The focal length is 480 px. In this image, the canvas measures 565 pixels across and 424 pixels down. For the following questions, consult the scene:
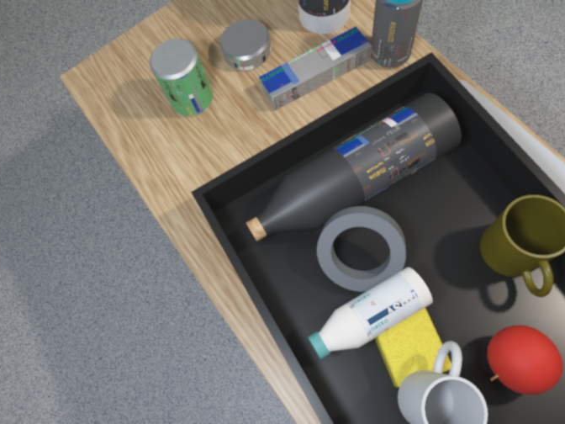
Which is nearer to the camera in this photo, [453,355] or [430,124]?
[453,355]

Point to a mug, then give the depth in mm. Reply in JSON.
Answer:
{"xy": [531, 234], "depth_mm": 669}

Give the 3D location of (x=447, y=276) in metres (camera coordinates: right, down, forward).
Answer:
(0.223, 0.087, 0.664)

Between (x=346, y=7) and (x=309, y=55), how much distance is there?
0.112 m

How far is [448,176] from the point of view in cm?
71.4

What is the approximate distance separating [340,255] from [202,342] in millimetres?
727

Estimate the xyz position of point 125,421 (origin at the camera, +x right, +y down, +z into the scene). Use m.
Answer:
(-0.408, 0.546, 1.232)

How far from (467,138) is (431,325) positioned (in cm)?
28.8

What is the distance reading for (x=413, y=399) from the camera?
52.5 centimetres

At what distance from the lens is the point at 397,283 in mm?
581

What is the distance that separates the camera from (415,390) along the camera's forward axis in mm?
527

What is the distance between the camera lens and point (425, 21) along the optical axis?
1574 mm

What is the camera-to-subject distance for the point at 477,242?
676 millimetres

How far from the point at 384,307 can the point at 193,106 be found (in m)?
0.435

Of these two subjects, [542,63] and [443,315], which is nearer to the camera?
[443,315]

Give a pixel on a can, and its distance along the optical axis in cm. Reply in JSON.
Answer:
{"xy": [182, 76], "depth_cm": 70.2}

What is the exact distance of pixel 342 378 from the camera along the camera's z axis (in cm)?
63.1

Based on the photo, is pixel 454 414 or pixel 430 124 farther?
pixel 430 124

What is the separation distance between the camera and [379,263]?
679mm
